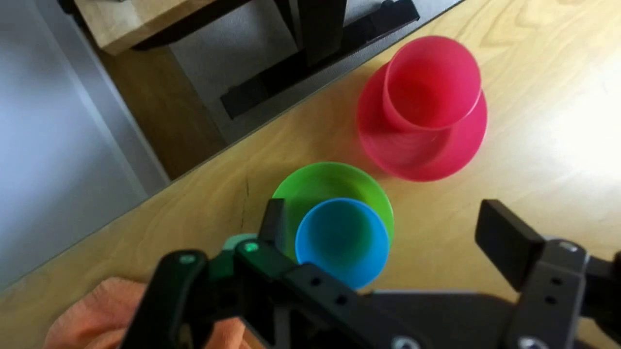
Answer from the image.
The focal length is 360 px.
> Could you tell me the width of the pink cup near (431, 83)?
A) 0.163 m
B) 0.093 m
B
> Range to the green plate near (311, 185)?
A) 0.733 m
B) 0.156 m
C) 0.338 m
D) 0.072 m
C
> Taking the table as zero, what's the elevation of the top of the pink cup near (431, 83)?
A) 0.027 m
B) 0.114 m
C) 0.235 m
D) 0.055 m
D
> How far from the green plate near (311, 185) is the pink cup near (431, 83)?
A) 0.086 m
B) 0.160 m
B
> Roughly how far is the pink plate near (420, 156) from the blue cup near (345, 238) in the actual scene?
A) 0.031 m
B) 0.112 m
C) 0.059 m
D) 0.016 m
B
